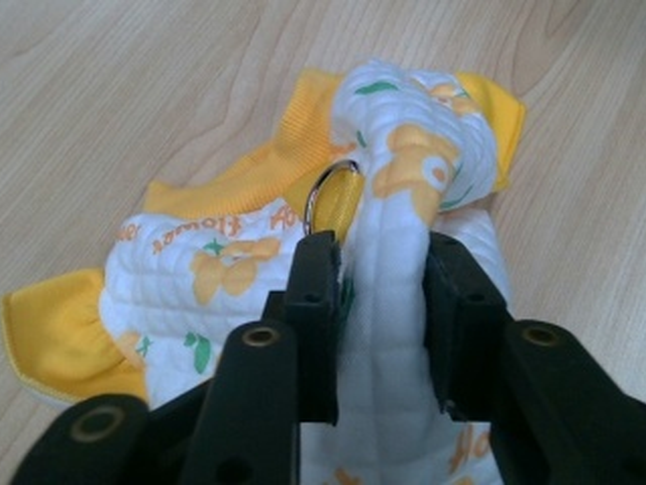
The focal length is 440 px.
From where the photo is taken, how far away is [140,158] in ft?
0.672

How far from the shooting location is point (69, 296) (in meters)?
0.179

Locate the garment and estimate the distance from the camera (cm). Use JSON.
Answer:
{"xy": [378, 251], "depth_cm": 9.6}

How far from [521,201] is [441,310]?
13.6 cm

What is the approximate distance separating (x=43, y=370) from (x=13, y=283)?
0.049 metres

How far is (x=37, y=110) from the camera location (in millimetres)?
211

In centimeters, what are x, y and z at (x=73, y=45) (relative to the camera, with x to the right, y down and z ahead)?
(-12.4, -9.8, 21.8)

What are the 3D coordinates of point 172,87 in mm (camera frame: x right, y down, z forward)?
(-73, -75, 212)

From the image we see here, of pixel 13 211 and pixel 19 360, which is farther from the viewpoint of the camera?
pixel 13 211

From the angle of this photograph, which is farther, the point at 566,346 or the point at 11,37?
the point at 11,37

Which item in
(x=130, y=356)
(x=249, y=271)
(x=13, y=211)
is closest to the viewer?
(x=249, y=271)

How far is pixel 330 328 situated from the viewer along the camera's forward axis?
0.258 feet

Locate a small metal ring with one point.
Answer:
(332, 186)

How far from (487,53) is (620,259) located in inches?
4.54

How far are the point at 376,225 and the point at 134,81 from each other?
171 mm

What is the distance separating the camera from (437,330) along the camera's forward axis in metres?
0.086

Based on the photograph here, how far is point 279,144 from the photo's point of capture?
18.8 cm

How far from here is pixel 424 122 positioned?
0.119 m

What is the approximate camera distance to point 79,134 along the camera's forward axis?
208 millimetres
